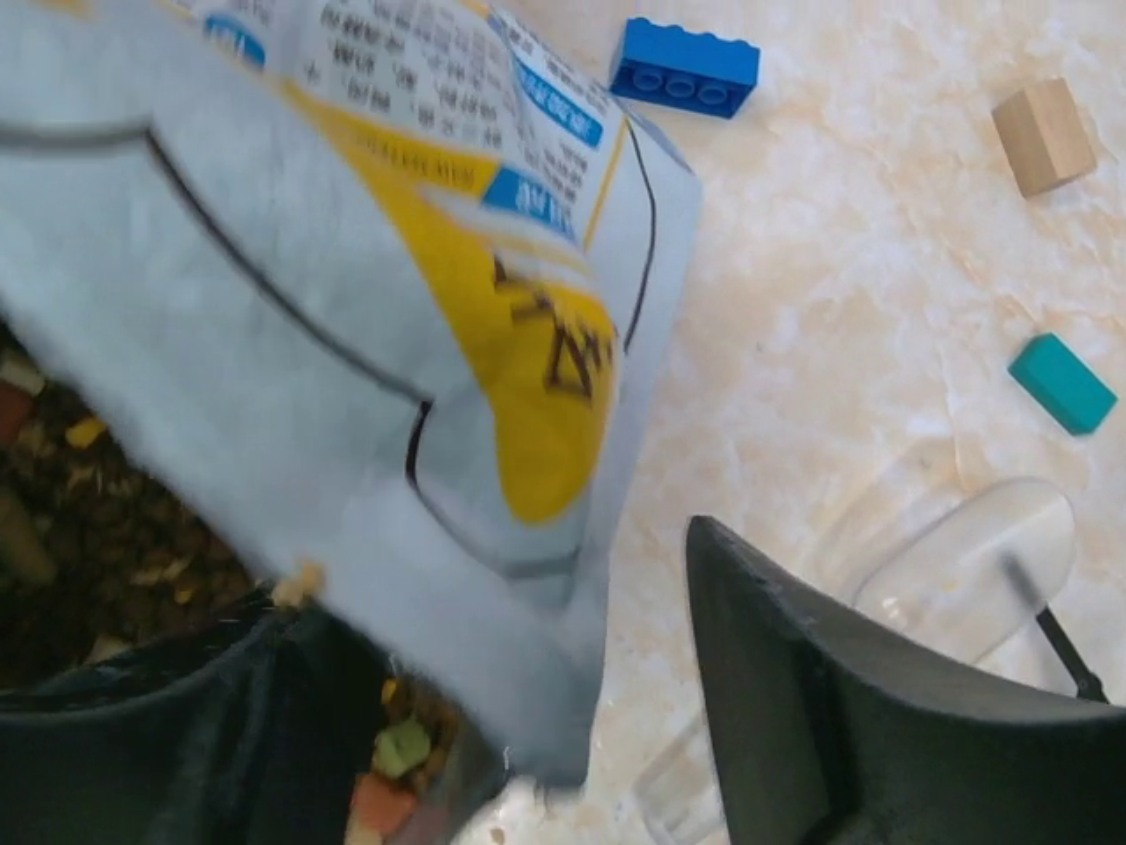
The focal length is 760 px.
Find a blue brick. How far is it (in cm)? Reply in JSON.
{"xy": [685, 69], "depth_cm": 34.2}
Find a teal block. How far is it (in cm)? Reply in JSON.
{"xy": [1047, 368], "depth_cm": 37.8}
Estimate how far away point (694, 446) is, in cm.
35.7
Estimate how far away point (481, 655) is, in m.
0.108
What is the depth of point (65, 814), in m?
0.053
